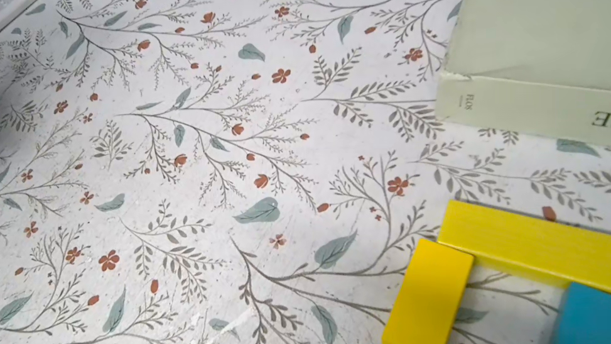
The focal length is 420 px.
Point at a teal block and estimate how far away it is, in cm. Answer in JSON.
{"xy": [595, 336], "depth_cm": 19.8}
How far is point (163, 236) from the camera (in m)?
0.318
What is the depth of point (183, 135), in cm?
36.6
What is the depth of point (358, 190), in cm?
29.0
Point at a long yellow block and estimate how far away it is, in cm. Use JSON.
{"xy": [520, 244], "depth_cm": 22.8}
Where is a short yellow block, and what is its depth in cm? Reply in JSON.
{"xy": [415, 331], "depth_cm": 22.2}
